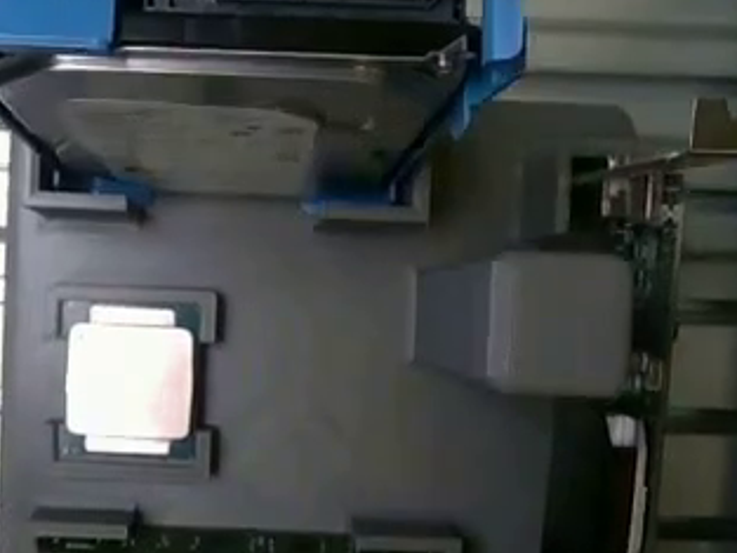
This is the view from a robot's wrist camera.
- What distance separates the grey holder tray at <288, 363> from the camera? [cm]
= 32.2
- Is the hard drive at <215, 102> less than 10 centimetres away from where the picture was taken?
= No
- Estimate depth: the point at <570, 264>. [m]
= 0.193
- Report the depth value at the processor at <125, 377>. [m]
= 0.301
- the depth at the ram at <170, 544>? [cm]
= 31.3
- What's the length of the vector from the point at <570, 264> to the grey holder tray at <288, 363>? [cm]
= 14.9
